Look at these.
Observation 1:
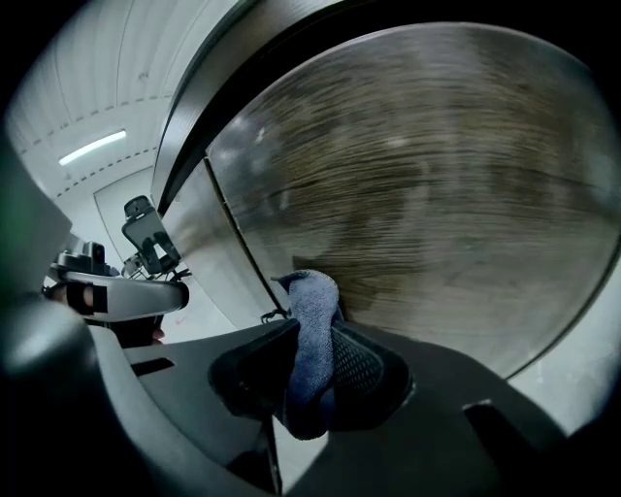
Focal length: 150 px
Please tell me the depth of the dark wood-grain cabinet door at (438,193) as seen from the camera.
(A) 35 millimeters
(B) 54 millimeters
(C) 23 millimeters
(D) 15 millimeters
B
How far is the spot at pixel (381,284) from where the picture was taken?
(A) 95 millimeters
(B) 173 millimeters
A
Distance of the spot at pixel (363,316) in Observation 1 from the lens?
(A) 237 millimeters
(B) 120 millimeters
B
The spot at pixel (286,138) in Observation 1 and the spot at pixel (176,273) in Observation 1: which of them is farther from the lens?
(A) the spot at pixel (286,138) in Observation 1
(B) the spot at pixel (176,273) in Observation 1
B
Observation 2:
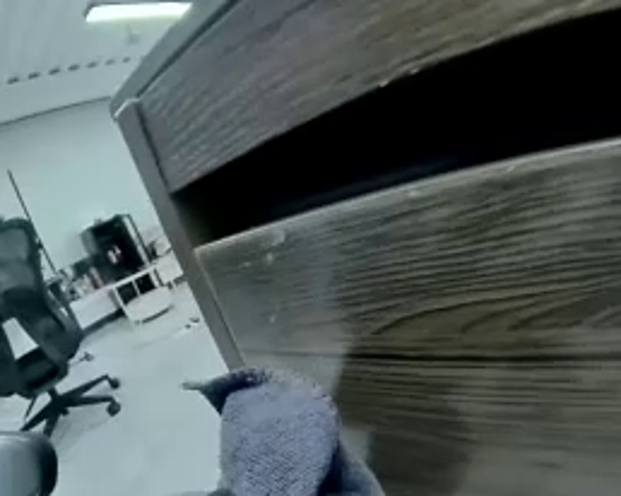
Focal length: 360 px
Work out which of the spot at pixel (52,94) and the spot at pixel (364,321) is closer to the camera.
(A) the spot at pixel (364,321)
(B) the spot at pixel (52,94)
A
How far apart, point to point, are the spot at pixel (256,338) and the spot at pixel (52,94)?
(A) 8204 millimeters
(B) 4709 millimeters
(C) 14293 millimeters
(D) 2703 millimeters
B
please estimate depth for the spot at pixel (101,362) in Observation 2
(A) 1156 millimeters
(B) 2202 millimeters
B
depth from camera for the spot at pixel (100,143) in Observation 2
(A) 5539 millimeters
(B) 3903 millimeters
B
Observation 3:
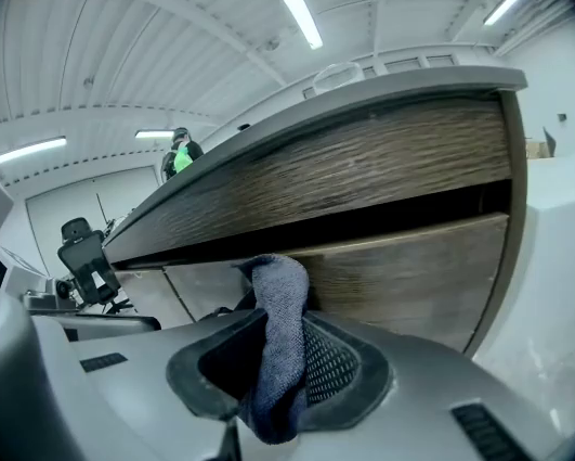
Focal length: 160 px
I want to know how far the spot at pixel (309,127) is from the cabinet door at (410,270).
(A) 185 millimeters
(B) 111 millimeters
B
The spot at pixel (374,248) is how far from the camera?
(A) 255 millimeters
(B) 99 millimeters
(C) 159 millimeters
B
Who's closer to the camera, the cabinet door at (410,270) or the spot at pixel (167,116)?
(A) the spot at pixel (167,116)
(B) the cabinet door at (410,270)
B
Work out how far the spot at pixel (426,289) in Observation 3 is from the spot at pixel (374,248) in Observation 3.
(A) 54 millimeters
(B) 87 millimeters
A
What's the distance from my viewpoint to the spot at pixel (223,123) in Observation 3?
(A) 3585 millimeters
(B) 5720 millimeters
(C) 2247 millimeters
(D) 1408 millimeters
A
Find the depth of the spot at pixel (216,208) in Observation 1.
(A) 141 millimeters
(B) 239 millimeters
A
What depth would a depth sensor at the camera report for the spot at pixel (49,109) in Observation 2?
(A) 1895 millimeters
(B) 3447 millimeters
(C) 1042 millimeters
B
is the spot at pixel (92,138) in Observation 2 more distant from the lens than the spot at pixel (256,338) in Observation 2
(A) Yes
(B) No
A
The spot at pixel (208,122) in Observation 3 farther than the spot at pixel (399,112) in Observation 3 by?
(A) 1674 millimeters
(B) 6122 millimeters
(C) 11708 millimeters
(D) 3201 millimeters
D
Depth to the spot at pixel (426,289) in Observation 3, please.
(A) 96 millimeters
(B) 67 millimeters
A
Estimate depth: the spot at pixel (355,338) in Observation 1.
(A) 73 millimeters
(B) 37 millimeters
A
